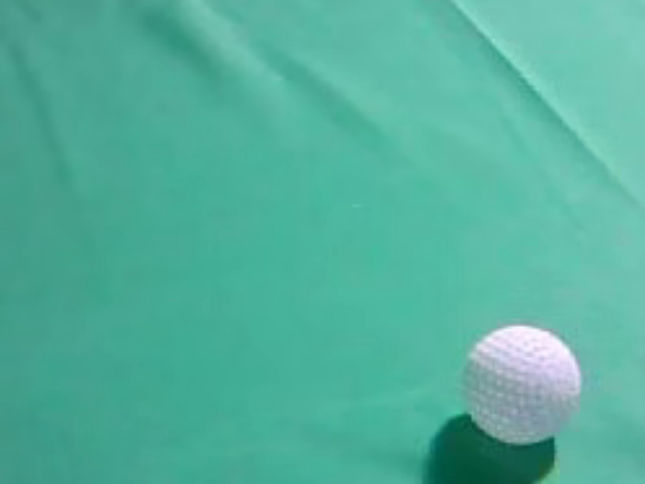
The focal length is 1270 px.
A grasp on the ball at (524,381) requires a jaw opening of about 4 cm.
